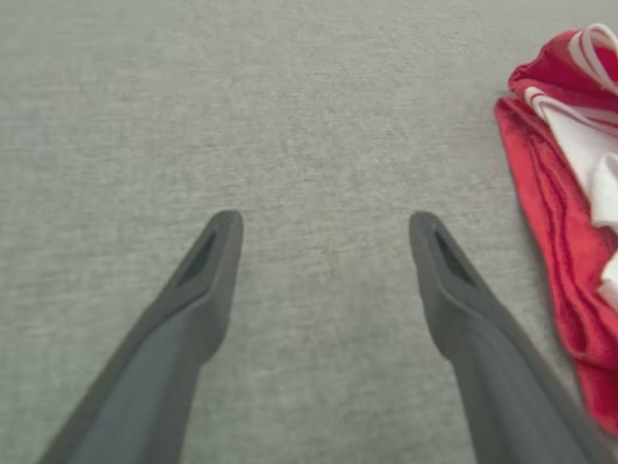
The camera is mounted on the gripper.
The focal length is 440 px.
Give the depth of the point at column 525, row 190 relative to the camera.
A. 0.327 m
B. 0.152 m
B
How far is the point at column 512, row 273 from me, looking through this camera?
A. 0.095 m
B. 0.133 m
B
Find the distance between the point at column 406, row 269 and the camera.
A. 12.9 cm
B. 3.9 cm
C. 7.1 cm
A
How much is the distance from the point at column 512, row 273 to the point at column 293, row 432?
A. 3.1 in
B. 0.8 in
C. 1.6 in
A
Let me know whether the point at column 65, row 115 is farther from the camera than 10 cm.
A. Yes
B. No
A
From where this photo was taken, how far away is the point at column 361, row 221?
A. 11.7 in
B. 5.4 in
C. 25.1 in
B
